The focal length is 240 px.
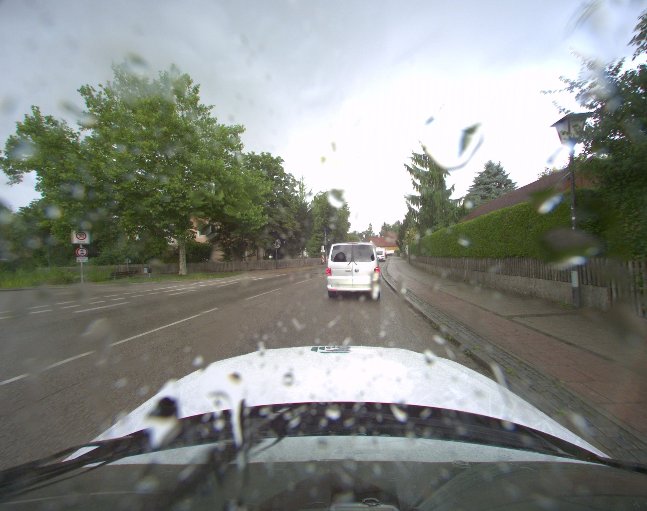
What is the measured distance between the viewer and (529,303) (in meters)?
5.80

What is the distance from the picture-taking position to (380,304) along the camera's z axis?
24.9 ft

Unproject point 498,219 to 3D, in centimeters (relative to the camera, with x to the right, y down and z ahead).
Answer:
(586, -120, 800)

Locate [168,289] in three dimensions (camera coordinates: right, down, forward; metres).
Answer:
(-7.75, 1.68, 12.28)

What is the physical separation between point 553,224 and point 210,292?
11978mm

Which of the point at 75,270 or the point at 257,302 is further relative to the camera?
the point at 75,270

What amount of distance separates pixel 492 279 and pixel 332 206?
128ft

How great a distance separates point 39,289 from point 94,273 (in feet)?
23.3

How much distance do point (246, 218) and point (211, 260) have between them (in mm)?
10629

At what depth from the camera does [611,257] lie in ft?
14.9

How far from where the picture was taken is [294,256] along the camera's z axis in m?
27.9

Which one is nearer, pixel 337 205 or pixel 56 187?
pixel 56 187

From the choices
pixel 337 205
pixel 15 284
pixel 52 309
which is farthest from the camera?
pixel 337 205

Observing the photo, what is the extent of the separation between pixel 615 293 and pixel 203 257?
2683cm

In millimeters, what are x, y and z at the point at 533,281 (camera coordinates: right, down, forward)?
(5790, 698, 6611)

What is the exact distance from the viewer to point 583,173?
4.62 meters

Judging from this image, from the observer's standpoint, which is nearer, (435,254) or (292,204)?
(435,254)

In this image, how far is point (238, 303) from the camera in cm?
808

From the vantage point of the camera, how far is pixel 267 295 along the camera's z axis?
31.4 feet

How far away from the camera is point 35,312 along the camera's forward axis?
23.7ft

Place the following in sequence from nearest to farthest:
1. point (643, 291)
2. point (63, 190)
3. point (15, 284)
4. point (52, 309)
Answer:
point (643, 291)
point (52, 309)
point (63, 190)
point (15, 284)

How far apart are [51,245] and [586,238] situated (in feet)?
127

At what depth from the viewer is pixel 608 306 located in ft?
15.3
